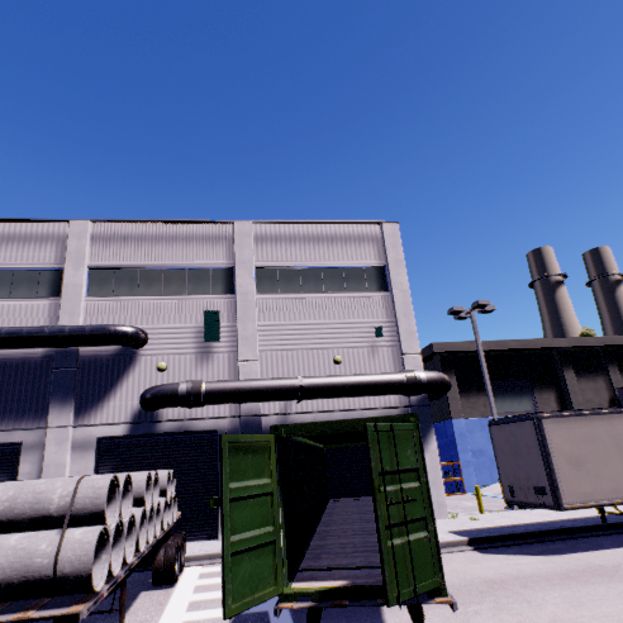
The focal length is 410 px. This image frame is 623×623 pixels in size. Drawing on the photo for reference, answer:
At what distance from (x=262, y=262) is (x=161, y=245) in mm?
5149

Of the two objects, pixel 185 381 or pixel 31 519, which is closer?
pixel 31 519

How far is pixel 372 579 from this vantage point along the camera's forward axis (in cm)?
519

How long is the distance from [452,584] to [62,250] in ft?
67.5

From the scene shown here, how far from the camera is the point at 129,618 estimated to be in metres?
8.70

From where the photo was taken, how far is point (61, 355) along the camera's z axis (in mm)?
17264

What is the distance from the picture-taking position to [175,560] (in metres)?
11.0

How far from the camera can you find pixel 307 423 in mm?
5568

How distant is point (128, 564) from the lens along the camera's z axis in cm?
739

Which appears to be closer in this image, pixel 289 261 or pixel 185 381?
pixel 185 381

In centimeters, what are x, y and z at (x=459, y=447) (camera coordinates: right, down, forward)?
(1050, 981, 2919)

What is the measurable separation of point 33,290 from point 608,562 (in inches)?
924

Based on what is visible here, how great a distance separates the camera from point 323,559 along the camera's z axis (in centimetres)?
639

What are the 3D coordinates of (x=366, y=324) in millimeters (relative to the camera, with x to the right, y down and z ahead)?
(2727, 713, 20562)

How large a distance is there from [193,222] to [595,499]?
19691mm

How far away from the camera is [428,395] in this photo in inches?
810

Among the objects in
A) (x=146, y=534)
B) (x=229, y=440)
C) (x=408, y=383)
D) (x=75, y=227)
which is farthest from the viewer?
(x=75, y=227)

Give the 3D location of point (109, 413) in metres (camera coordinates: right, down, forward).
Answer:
(-8.79, 4.45, 16.95)

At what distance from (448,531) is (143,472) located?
11.6m

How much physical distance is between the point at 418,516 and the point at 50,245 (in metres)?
20.8

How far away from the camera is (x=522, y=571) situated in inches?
414

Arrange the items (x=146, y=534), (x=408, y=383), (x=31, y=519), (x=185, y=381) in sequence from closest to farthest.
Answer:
1. (x=31, y=519)
2. (x=146, y=534)
3. (x=185, y=381)
4. (x=408, y=383)

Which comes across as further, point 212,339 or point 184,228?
point 184,228
